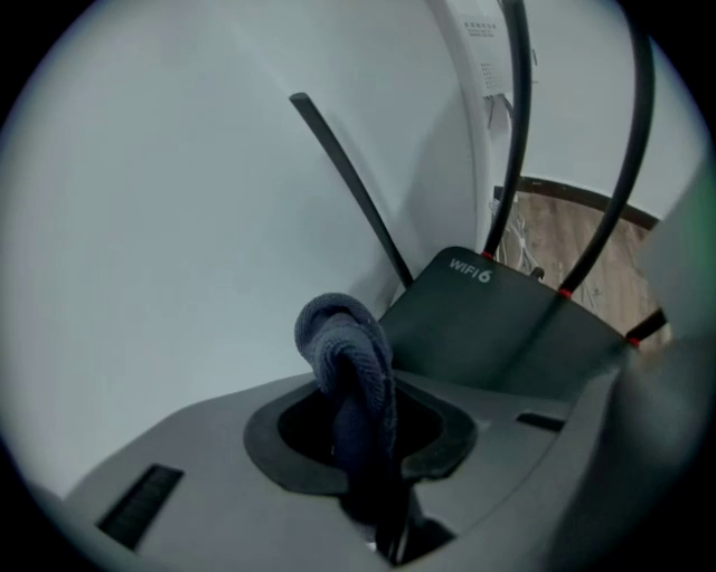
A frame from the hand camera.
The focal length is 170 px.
the spot at pixel (232, 155) depth ... 7.5 cm
farther object (the spot at pixel (318, 241) | the spot at pixel (273, 194)) ... The spot at pixel (318, 241)
the spot at pixel (467, 411) depth value ... 5.1 cm
the spot at pixel (459, 239) behind the spot at pixel (285, 164) (depth) ... 5.1 cm
the spot at pixel (216, 216) depth estimate ... 8.5 cm
